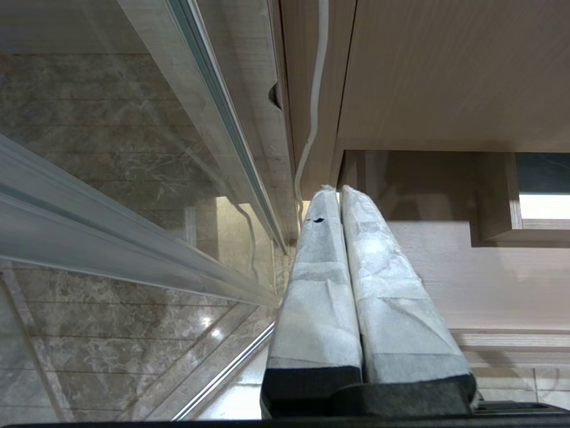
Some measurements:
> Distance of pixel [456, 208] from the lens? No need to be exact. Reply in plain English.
Along the camera's viewing axis, pixel [456, 208] is 649 millimeters out.
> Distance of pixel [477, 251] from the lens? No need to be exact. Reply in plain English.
Along the camera's viewing axis, pixel [477, 251] is 637 millimeters out.
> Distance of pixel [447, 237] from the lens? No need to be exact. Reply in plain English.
Along the camera's viewing axis, pixel [447, 237] is 641 millimeters out.
